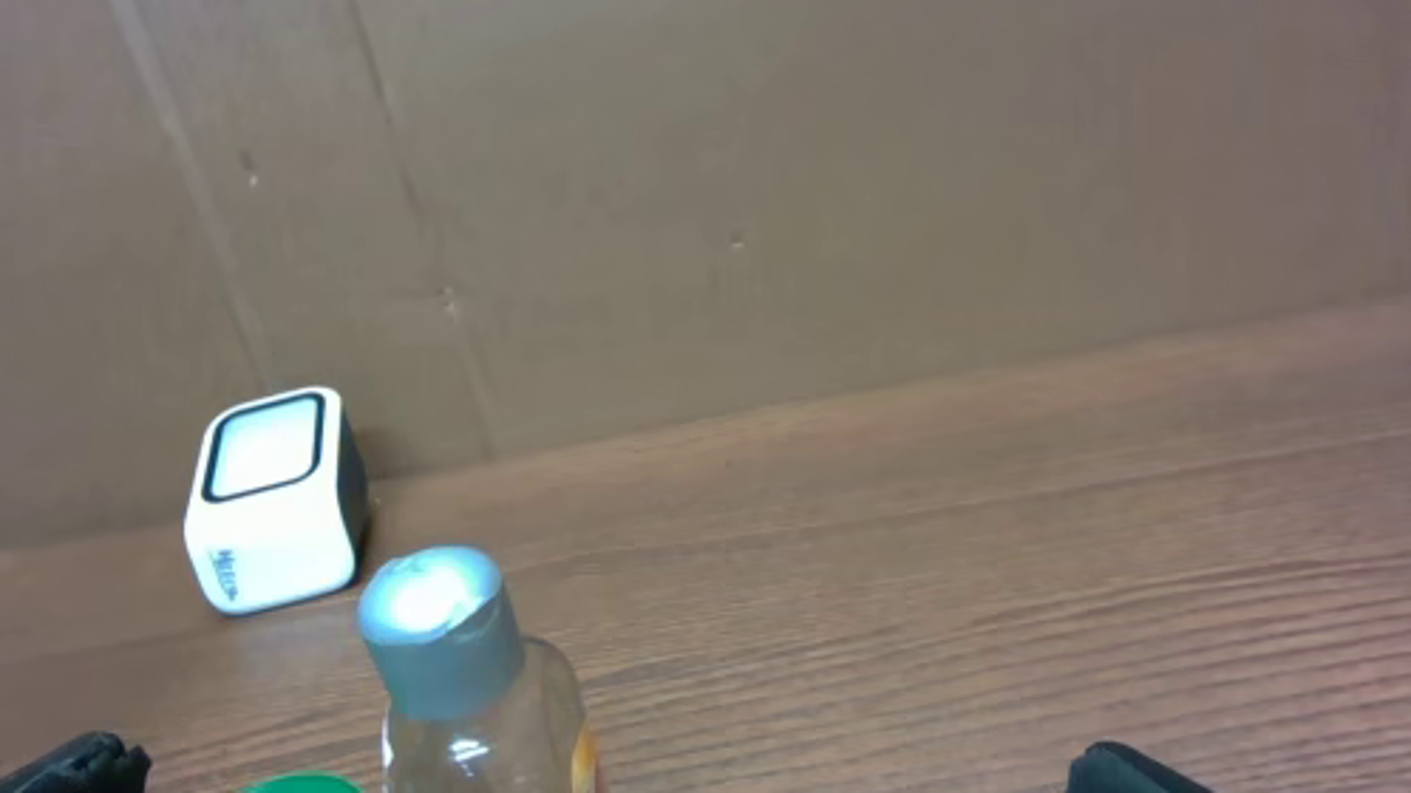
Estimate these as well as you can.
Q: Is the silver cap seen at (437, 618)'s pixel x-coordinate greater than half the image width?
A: No.
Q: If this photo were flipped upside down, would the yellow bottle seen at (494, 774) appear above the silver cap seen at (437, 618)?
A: Yes.
